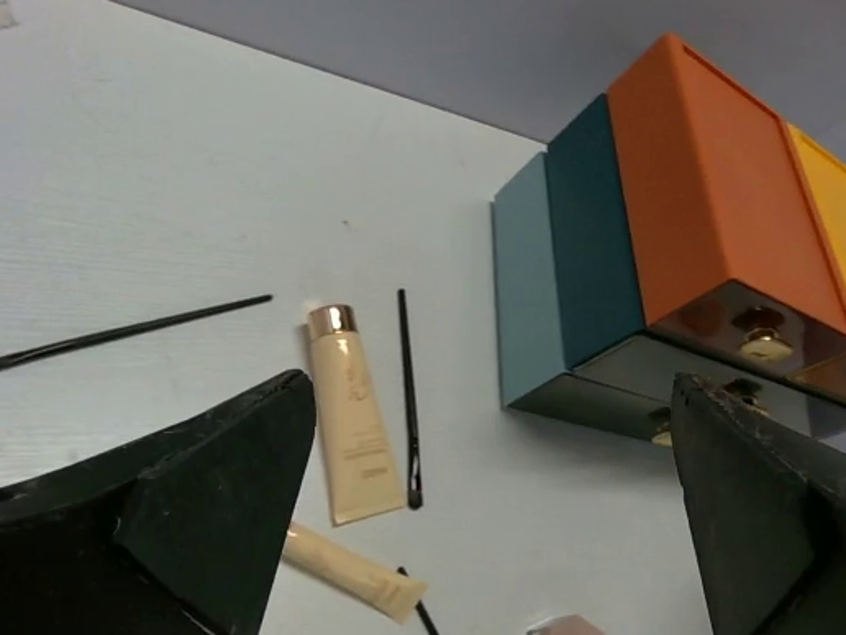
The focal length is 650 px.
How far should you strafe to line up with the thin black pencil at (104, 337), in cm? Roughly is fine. left 24cm
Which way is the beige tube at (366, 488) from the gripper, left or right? left
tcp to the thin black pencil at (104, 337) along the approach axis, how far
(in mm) about 145mm
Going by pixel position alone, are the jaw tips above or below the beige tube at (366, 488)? above
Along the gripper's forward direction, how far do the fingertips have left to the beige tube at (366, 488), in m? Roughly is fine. about 0.10m
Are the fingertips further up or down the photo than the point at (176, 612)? up
